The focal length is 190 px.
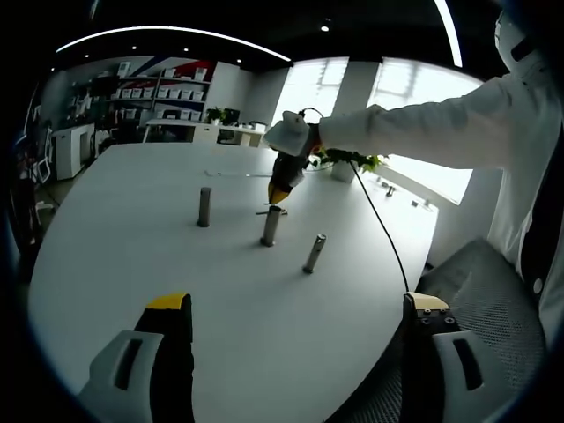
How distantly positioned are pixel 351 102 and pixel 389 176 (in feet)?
4.54

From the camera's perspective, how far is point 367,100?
2.35m

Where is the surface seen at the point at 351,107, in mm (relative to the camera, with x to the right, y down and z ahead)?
(914, -1766, 2573)

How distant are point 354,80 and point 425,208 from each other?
8.296 feet

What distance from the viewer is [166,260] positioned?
20.2 centimetres

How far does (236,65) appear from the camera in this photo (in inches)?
159.96

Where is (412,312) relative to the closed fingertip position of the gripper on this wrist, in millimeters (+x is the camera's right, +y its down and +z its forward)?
(62, -5, -37)

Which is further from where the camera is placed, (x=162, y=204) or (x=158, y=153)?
(x=158, y=153)

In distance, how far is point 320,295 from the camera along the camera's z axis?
23.6 centimetres

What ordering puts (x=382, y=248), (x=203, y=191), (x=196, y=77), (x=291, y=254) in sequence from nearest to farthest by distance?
(x=203, y=191) < (x=291, y=254) < (x=382, y=248) < (x=196, y=77)

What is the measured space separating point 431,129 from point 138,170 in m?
0.71

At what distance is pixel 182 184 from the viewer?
0.41m

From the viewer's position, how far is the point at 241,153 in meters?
0.92

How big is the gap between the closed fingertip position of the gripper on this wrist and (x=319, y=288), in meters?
0.14

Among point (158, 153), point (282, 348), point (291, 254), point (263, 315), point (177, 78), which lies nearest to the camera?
point (282, 348)

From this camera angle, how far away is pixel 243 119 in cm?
520.2

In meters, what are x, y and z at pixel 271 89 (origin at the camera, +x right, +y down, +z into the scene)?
(-0.614, -3.375, 4.148)

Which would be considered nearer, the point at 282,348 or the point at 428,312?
the point at 428,312

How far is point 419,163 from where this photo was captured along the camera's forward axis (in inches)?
79.48

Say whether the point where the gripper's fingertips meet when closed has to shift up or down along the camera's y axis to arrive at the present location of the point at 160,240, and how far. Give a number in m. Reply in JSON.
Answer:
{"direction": "up", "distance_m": 0.022}

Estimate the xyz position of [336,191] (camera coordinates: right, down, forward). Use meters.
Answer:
(0.166, -0.097, 0.734)

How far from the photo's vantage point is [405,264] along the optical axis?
1.201 ft

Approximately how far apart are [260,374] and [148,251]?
0.21m

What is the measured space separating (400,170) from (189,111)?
16.598 feet

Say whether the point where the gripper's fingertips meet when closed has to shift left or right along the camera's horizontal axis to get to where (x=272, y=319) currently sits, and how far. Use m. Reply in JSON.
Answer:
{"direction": "left", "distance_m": 0.028}

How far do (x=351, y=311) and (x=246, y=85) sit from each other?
20.627ft

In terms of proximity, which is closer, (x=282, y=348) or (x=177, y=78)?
(x=282, y=348)
